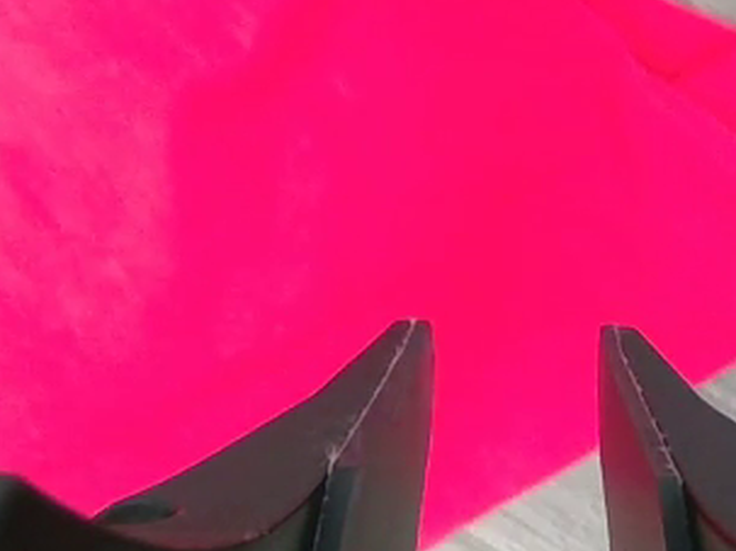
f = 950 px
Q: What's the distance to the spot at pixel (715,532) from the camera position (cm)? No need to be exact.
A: 7 cm
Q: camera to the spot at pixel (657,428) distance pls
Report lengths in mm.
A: 97 mm
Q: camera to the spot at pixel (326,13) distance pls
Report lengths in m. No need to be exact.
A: 0.22 m
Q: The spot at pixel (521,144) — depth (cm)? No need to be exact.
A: 22 cm
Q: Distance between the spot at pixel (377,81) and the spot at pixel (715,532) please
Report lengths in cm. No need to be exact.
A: 17 cm
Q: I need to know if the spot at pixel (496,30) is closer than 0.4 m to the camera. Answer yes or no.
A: yes
